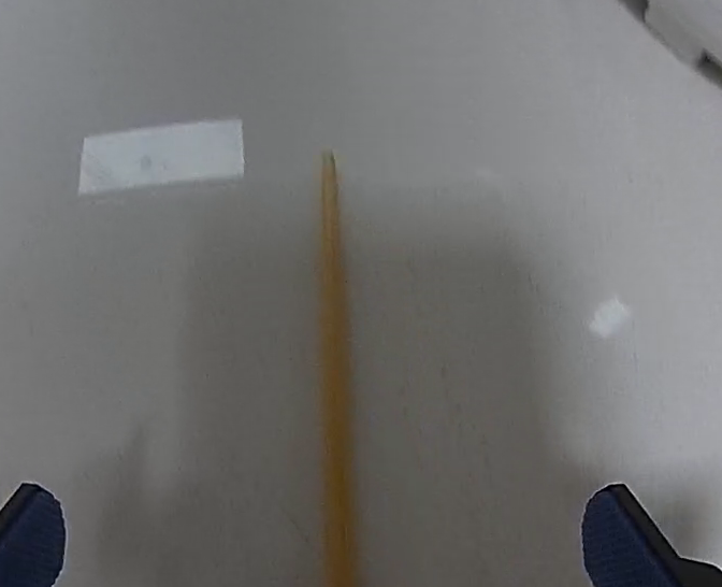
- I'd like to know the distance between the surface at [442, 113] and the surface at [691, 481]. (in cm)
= 14.5
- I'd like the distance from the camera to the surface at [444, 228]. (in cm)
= 20.2
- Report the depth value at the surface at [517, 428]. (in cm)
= 17.3
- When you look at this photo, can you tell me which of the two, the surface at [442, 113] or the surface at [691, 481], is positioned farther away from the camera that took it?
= surface at [442, 113]
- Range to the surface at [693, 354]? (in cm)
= 18.6
